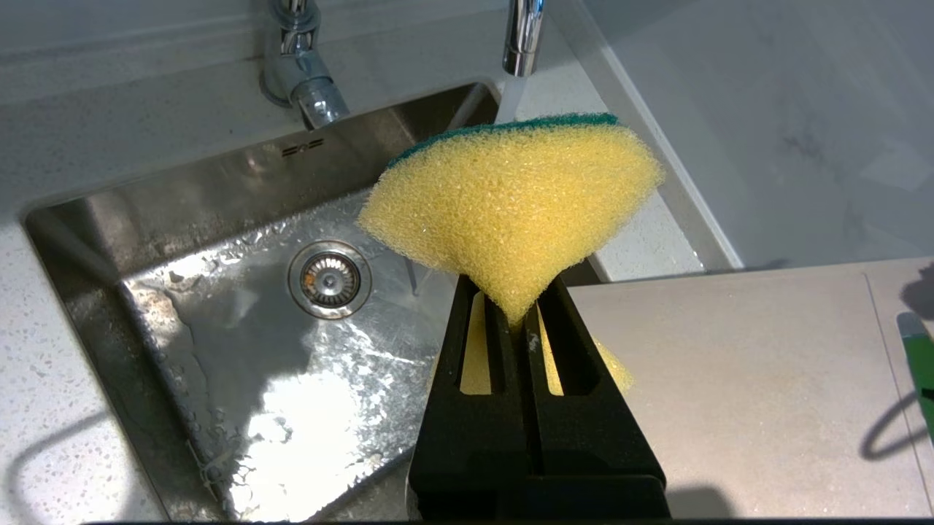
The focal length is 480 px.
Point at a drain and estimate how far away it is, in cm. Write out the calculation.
Position in the image: (329, 272)
Opposite edges: (289, 280), (371, 280)
Size in pixels = 371 - 289 = 82 px
Real size ≈ 10.8 cm
Distance = focal length × real size / size in pixels = 480 × 10.8 / 82 = 63.2 cm
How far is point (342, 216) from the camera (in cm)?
67.8
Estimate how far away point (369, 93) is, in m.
0.500
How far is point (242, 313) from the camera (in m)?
0.591
